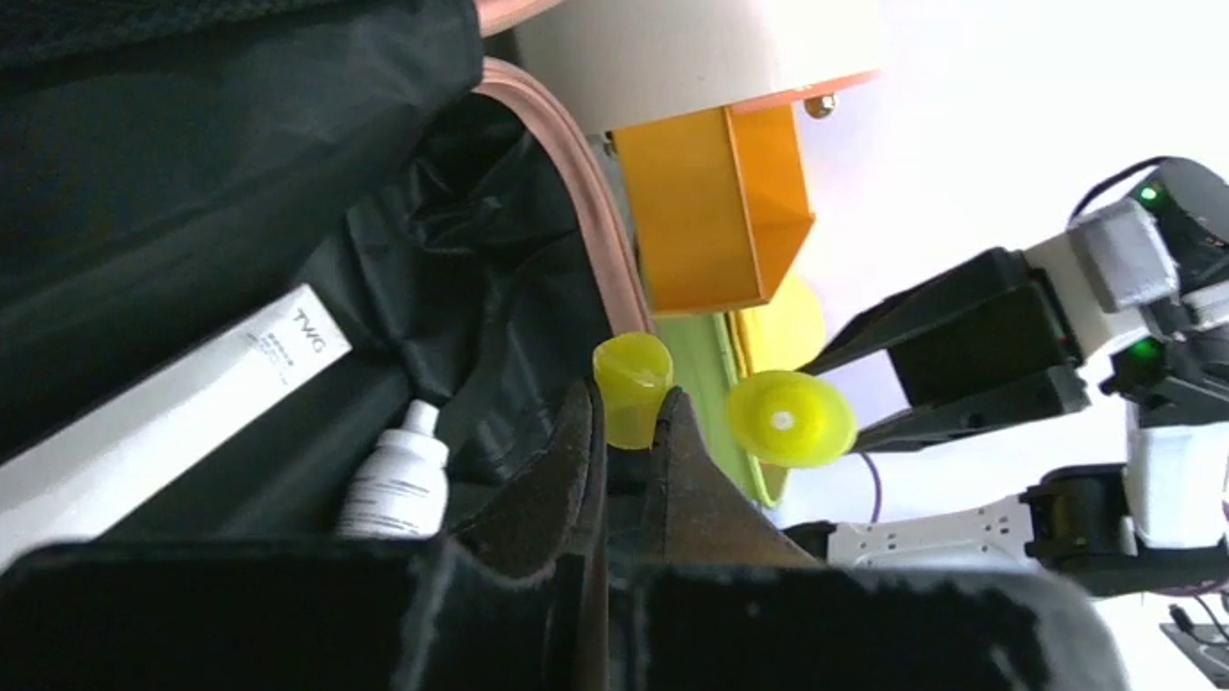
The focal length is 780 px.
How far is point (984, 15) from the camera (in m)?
0.77
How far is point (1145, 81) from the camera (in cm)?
75.7
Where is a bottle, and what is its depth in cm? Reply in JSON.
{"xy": [399, 489], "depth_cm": 34.6}
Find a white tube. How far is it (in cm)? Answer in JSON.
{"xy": [61, 493], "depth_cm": 22.6}
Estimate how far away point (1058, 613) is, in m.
0.03
